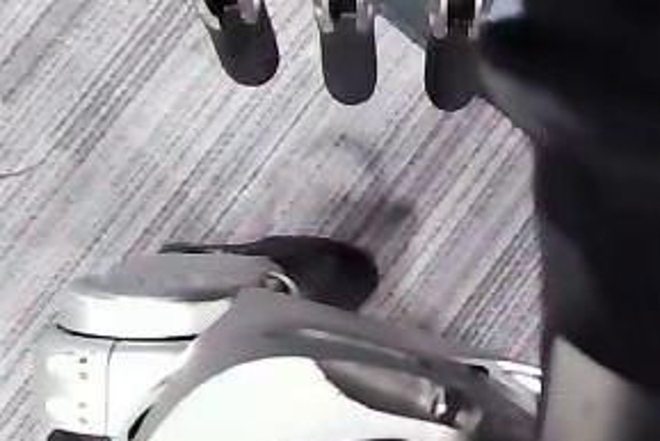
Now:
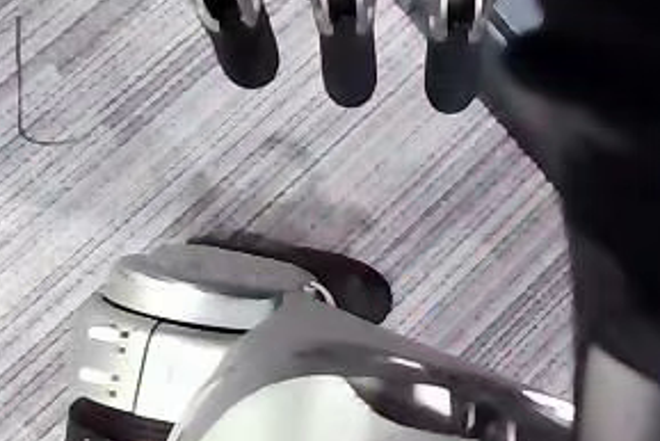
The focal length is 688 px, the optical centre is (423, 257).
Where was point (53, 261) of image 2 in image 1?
[33, 290]
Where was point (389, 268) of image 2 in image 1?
[366, 242]
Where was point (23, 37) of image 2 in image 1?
out of view
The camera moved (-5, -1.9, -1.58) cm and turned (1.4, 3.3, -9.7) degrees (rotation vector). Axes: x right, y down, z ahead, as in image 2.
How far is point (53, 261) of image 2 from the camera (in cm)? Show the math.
Match in image 1: (33, 290)
Lens distortion: small
Corrected for the turn = (33, 290) rotated by (-1.4, -3.3, 9.7) degrees = (-23, 236)
Disparity in x = -23 − 53 = -76 px
Pixels from centre = -23 − 423 = -446 px
Depth = (focal length × move right − pixels from centre × move ahead) / disparity = (688 × (-5) − (-446) × (-1.58)) / (-76) = (-3440 − 704.68) / (-76) = -4144.68 / (-76) = 54.5 cm
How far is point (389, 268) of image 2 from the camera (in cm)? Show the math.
Match in image 1: (366, 242)
Lens distortion: small
Corrected for the turn = (366, 242) rotated by (-1.4, -3.3, 9.7) degrees = (328, 246)
Disparity in x = 328 − 389 = -61 px
Pixels from centre = 328 − 423 = -95 px
Depth = (focal length × move right − pixels from centre × move ahead) / disparity = (688 × (-5) − (-95) × (-1.58)) / (-61) = (-3440 − 150.1) / (-61) = -3590.1 / (-61) = 58.9 cm
